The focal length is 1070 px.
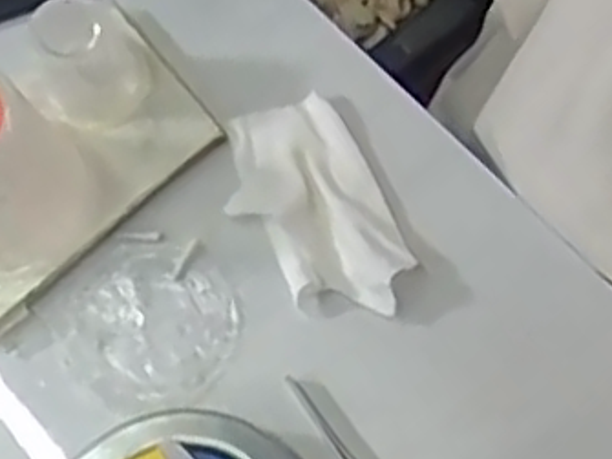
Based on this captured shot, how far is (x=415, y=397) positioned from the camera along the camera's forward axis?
1.156 feet

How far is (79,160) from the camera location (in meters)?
0.380

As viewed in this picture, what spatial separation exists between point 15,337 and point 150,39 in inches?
4.71

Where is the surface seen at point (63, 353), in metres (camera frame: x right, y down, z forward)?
(-0.081, 0.041, 0.365)

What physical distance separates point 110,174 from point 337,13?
243 mm

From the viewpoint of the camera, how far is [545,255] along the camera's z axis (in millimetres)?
367

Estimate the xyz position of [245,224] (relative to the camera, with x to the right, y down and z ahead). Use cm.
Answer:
(-2.1, -0.2, 37.3)

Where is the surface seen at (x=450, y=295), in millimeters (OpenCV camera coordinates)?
(49, 22, 363)

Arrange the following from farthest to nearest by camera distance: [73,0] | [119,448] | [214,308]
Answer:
1. [73,0]
2. [214,308]
3. [119,448]

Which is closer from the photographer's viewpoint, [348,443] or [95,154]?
[348,443]

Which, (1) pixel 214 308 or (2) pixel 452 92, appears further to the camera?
(2) pixel 452 92

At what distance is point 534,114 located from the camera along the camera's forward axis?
0.345 meters

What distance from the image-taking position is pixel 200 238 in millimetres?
373

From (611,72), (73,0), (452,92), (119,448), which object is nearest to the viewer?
(611,72)

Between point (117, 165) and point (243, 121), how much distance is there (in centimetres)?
4.7

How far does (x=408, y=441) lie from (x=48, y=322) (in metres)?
0.127

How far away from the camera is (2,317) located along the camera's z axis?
1.185ft

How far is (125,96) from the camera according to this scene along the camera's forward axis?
1.265ft

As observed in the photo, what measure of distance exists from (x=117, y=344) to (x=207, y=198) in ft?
0.193

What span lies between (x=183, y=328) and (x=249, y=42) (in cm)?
11.4

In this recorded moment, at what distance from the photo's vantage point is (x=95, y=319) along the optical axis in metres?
0.369

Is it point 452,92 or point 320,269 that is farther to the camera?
point 452,92

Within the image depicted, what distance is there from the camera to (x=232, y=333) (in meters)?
0.364
